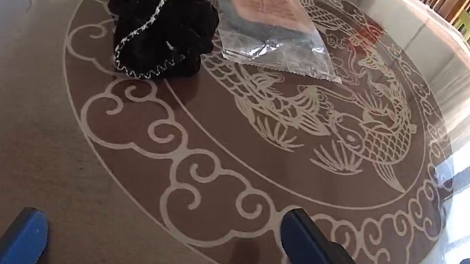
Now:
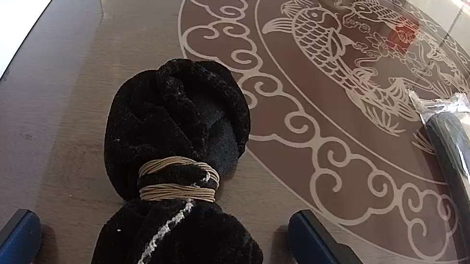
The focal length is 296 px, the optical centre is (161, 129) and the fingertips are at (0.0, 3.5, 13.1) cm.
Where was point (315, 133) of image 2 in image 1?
[181, 144]
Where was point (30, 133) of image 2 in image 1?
out of view
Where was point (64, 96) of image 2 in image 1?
out of view
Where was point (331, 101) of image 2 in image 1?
[212, 109]
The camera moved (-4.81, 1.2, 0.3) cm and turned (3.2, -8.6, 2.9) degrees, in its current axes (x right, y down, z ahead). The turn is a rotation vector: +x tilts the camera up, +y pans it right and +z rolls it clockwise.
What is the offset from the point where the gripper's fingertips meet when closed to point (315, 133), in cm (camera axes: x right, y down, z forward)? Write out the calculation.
Same point in image 1: (181, 144)
Lens distortion: too large to triangulate
Depth ≈ 13.9 cm
Right of the camera ≈ 8.0 cm
Down from the camera ≈ 0.2 cm
From the fingertips = (right, down, depth) − fingertips = (8.0, 0.2, 13.9) − (0.0, 3.5, 13.1) = (8.0, -3.3, 0.8) cm
Is that point where the fingertips would close? no
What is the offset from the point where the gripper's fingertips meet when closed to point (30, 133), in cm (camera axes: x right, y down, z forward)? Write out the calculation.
Same point in image 1: out of view, so can't triangulate
Depth ≈ 14.2 cm
Right of the camera ≈ -6.7 cm
Down from the camera ≈ 0.2 cm
From the fingertips = (right, down, depth) − fingertips = (-6.7, 0.2, 14.2) − (0.0, 3.5, 13.1) = (-6.7, -3.3, 1.1) cm
Is that point where the fingertips would close? no
